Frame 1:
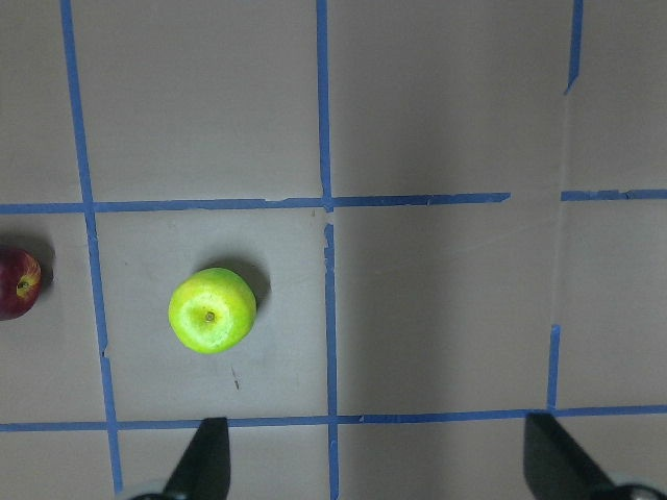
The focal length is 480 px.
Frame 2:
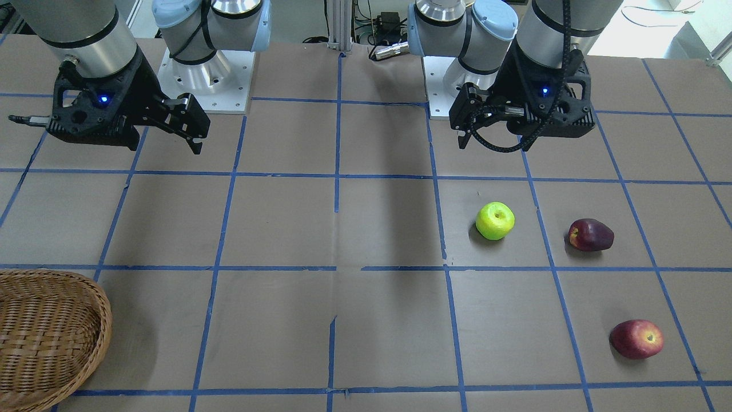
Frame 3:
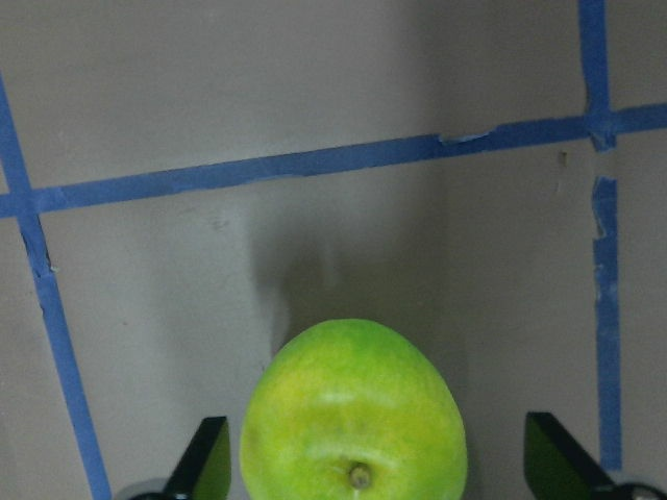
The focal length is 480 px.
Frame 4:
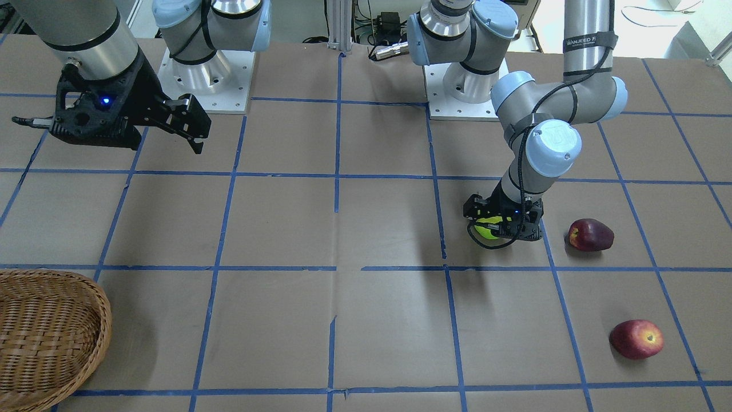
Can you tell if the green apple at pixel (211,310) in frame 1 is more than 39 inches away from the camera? No.
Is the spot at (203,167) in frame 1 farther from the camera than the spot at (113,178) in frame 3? Yes.
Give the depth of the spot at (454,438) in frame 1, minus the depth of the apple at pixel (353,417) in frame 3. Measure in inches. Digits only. 15.5
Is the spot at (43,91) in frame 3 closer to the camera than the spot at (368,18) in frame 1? Yes.
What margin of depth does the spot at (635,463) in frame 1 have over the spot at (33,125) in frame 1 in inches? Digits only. 3.2
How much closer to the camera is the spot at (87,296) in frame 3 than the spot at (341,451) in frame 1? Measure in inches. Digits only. 13.7
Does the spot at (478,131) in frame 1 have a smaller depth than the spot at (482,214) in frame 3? No.
